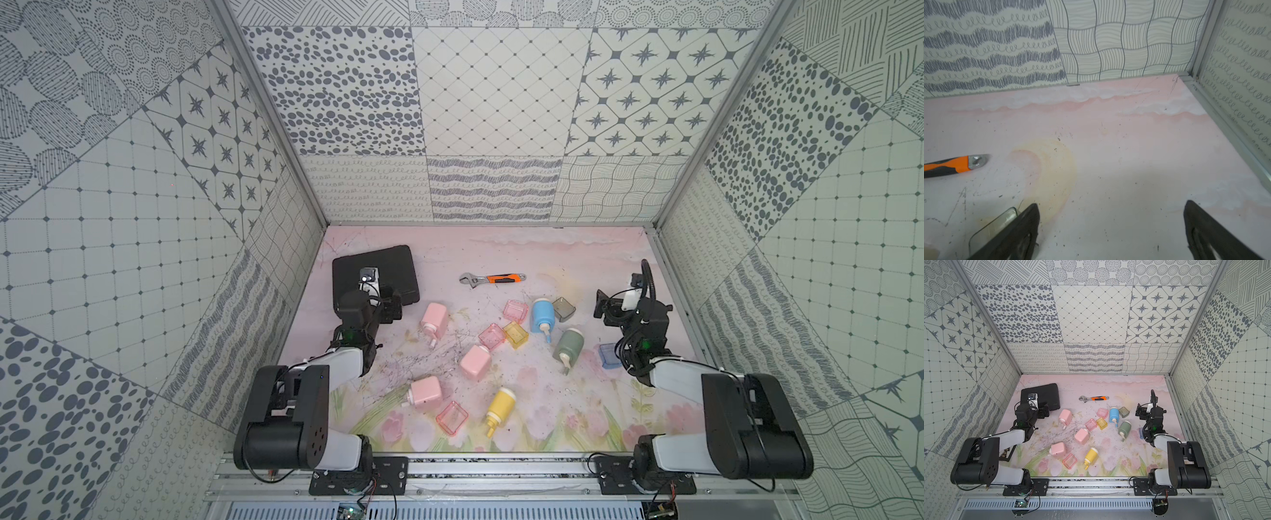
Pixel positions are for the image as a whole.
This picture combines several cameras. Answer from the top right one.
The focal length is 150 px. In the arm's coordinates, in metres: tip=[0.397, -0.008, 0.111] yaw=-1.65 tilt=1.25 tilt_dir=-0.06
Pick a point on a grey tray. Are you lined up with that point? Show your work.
Grey tray: pixel (993, 227)
Going straight down, the gripper lands at: (1114, 243)
Offset right in the picture ≈ -0.157 m
Offset up in the picture ≈ 0.016 m
Picture right, in the arm's axes = (cos(yaw), sin(yaw)) = (cos(-1.65), sin(-1.65)) = (-0.079, -0.997)
Picture up, in the arm's axes = (-sin(yaw), cos(yaw)) = (0.997, -0.079)
Move = offset right × picture right + offset up × picture up = -0.157 × (-0.079, -0.997) + 0.016 × (0.997, -0.079) = (0.028, 0.155) m
New position = tip + move = (0.397, -0.008) + (0.028, 0.155) = (0.425, 0.147) m
Length of the move = √(0.028² + 0.155²) = 0.158 m
Lined up (within 0.02 m)? 0.158 ≥ 0.02, so no
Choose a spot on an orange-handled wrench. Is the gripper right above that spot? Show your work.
Orange-handled wrench: pixel (944, 167)
Going straight down, the gripper lands at: (1114, 243)
Offset right in the picture ≈ -0.279 m
Offset up in the picture ≈ 0.092 m
Picture right, in the arm's axes = (cos(yaw), sin(yaw)) = (cos(-1.65), sin(-1.65)) = (-0.079, -0.997)
Picture up, in the arm's axes = (-sin(yaw), cos(yaw)) = (0.997, -0.079)
Move = offset right × picture right + offset up × picture up = -0.279 × (-0.079, -0.997) + 0.092 × (0.997, -0.079) = (0.114, 0.271) m
New position = tip + move = (0.397, -0.008) + (0.114, 0.271) = (0.511, 0.263) m
Length of the move = √(0.114² + 0.271²) = 0.294 m
Lined up (within 0.02 m)? 0.294 ≥ 0.02, so no
